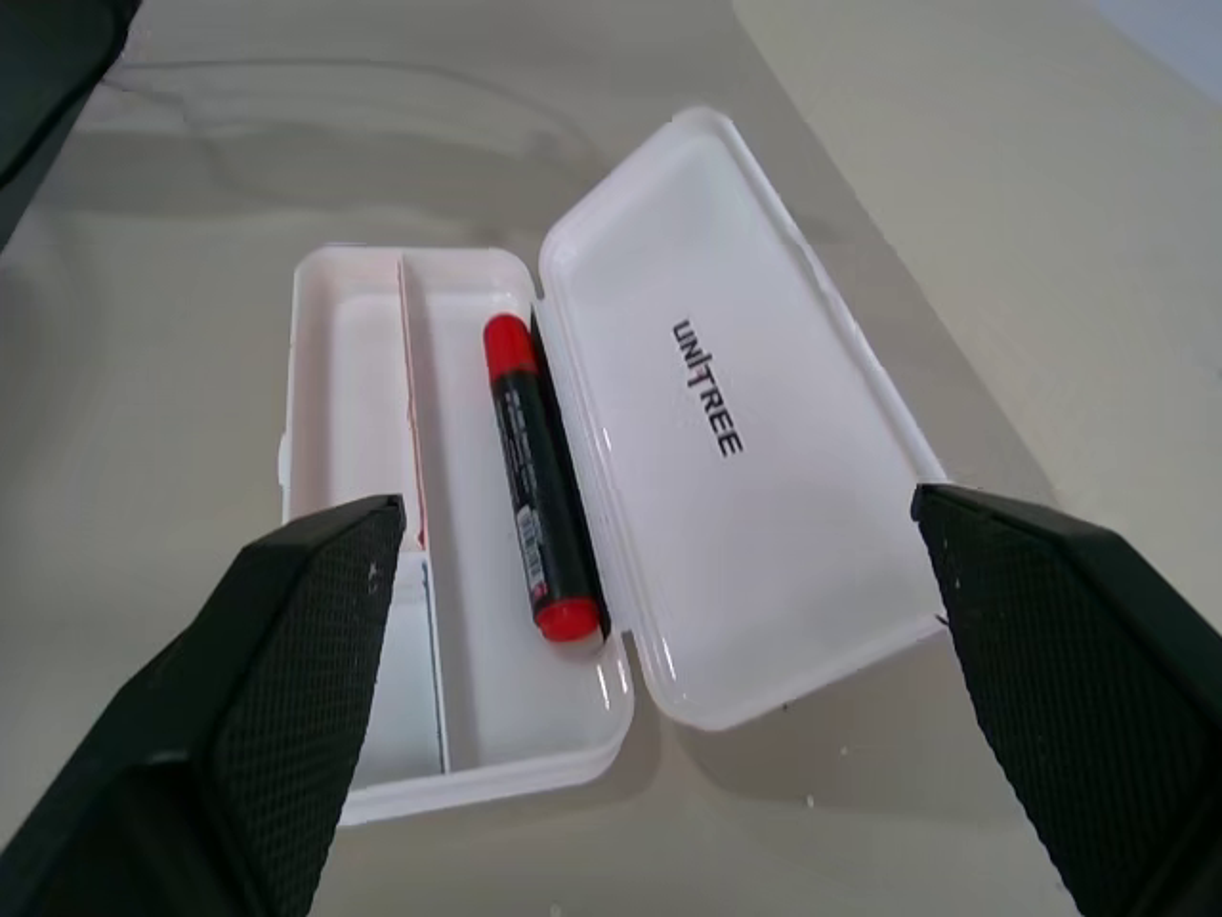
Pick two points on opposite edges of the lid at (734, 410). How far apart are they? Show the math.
True span: about 9.3 cm
Opposite edges: (582, 489), (865, 343)
Span in the image = sqrt((865 - 582)^2 + (489 - 343)^2) = 318 px
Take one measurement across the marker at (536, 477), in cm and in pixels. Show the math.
True span: about 1.6 cm
Opposite edges: (510, 483), (561, 473)
Span in the image = sqrt((561 - 510)^2 + (483 - 473)^2) = 52 px
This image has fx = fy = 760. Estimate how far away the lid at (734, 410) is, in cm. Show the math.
Depth = focal length * true span / span in the image = 760 * 9.3 / 318 = 22.2 cm
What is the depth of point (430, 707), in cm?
19.6
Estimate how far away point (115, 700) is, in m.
0.059
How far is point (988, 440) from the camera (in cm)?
29.6
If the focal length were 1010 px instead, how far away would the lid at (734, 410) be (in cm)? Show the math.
Depth = focal length * true span / span in the image = 1010 * 9.3 / 318 = 29.5 cm
